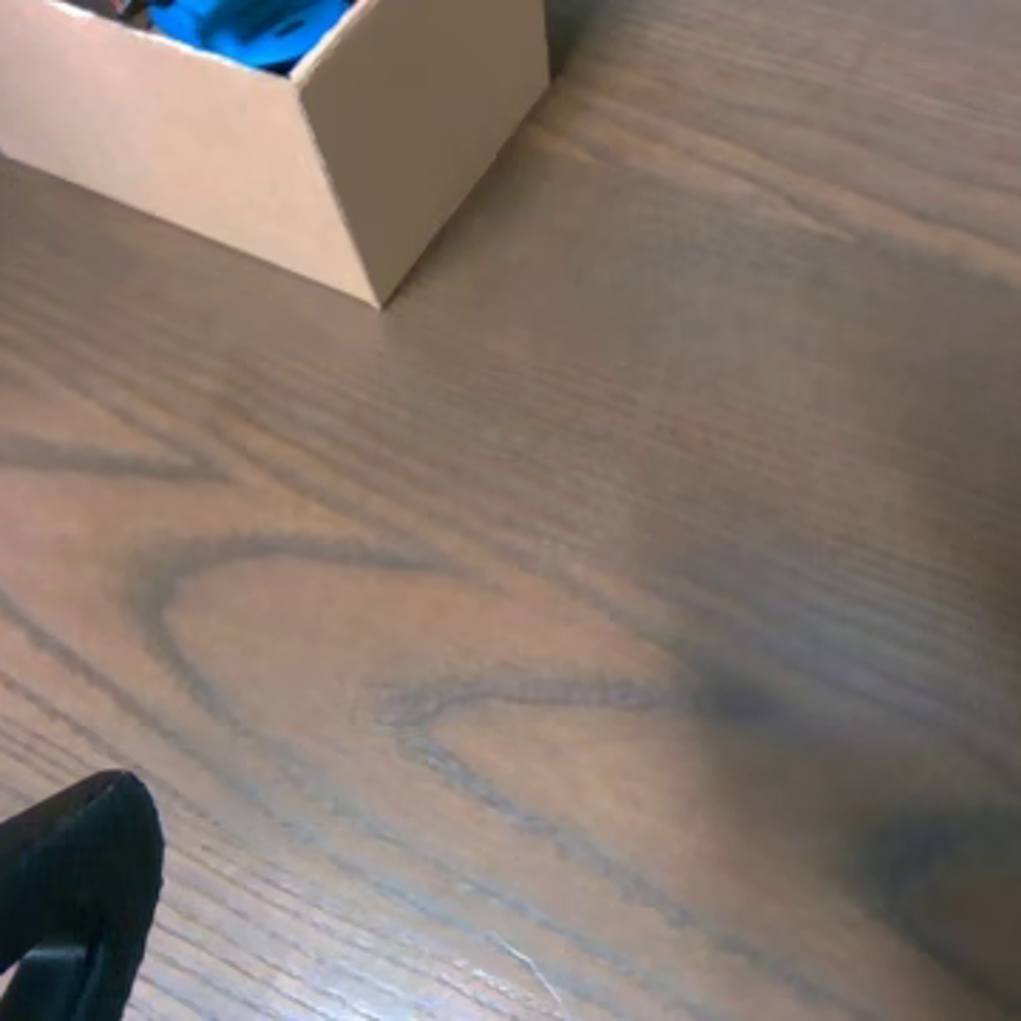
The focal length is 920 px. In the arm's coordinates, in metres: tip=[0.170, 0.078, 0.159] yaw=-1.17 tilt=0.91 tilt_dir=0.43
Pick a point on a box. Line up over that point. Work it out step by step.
Box: at (316, 165)
Spot straight below the gripper: (629, 931)
Error right in the picture ≈ -0.091 m
Error up in the picture ≈ 0.205 m
Picture right, in the arm's axes = (cos(yaw), sin(yaw)) = (cos(-1.17), sin(-1.17)) = (0.390, -0.921)
Picture up, in the arm's axes = (-sin(yaw), cos(yaw)) = (0.921, 0.390)
Move = error right * picture right + error up * picture up = -0.091 * (0.390, -0.921) + 0.205 * (0.921, 0.390) = (0.153, 0.164) m
New position = tip + move = (0.170, 0.078) + (0.153, 0.164) = (0.323, 0.242) m
Length of the move = sqrt(0.153^2 + 0.164^2) = 0.224 m
Lined up already (within 0.02 m)? 0.224 >= 0.02, so no
